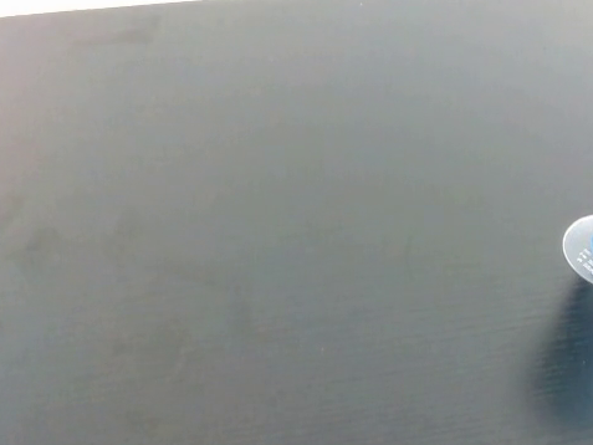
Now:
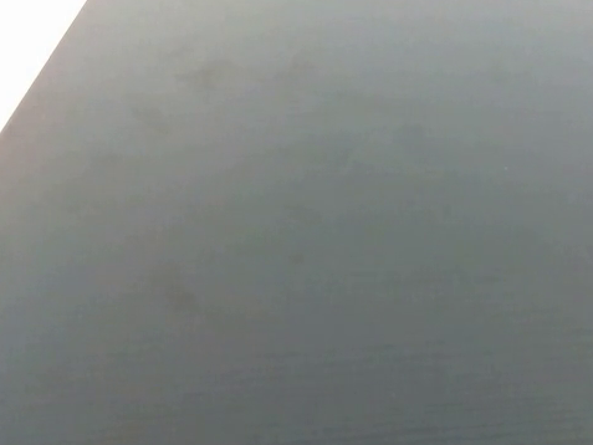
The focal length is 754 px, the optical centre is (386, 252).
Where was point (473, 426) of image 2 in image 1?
out of view
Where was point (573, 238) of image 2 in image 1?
[375, 443]
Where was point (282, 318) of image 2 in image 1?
out of view
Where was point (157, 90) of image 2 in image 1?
out of view
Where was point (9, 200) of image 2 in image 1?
out of view
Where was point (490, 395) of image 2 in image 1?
out of view
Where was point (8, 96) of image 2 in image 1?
out of view
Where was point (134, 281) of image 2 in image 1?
out of view
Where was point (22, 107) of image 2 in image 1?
out of view
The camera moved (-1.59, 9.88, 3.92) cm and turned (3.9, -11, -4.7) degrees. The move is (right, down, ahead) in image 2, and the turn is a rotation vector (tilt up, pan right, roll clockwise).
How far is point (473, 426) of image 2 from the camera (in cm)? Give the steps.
In image 1: out of view, so can't triangulate
Depth ≈ 18.9 cm
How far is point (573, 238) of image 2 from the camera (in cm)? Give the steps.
In image 1: (375, 443)
Lens distortion: small
Without the rotation = (375, 443) rotated by (-3.9, 11, 4.7) degrees = (504, 506)
Shift in y = 506 - 238 = 268 px
Pixels from centre = 506 - 252 = 254 px
Depth = (focal length * move down - pixels from centre * move ahead) / shift = (754 * 9.88 - 254 * 3.92) / 268 = (7449.52 - 995.68) / 268 = 6453.84 / 268 = 24.1 cm
